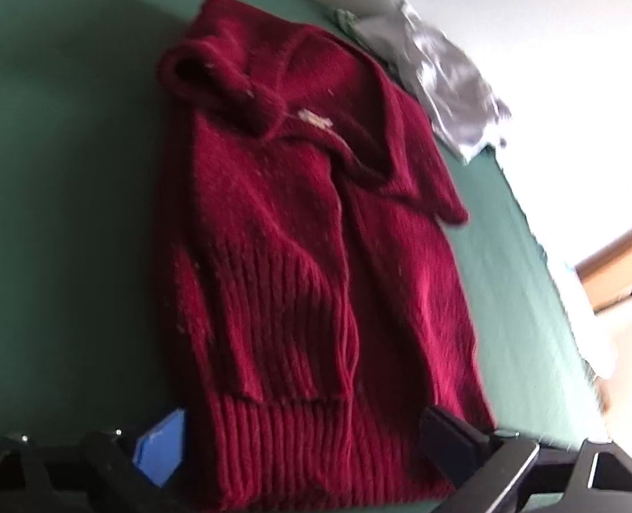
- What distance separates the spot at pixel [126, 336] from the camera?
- 15.7 cm
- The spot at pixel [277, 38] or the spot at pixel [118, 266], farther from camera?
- The spot at pixel [277, 38]
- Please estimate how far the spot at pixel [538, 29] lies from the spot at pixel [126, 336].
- 92.5 cm
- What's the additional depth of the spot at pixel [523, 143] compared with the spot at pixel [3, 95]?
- 76.9 cm
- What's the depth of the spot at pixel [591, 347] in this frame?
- 100.9 cm
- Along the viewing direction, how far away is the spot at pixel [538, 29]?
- 71.0 cm
